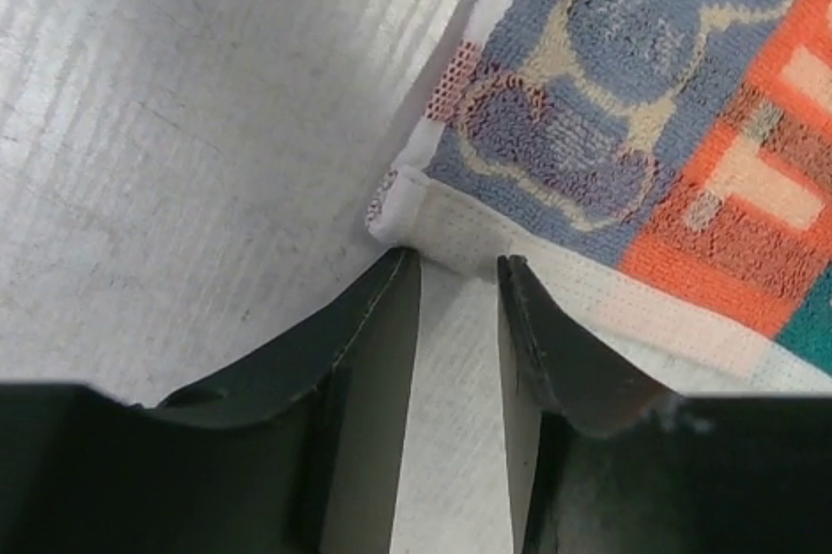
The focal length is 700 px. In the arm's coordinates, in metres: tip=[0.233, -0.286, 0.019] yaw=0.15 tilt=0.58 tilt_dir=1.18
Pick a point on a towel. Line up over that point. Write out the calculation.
Towel: at (742, 91)
Spot straight below the gripper: (449, 258)
Error right in the picture ≈ 0.072 m
Error up in the picture ≈ 0.032 m
Picture right, in the arm's axes = (cos(yaw), sin(yaw)) = (cos(0.15), sin(0.15)) = (0.989, 0.149)
Picture up, in the arm's axes = (-sin(yaw), cos(yaw)) = (-0.149, 0.989)
Move = error right · picture right + error up · picture up = 0.072 · (0.989, 0.149) + 0.032 · (-0.149, 0.989) = (0.066, 0.042) m
New position = tip + move = (0.233, -0.286) + (0.066, 0.042) = (0.299, -0.244) m
Length of the move = √(0.066² + 0.042²) = 0.078 m
Lined up before the move (within 0.02 m)? 0.078 ≥ 0.02, so no
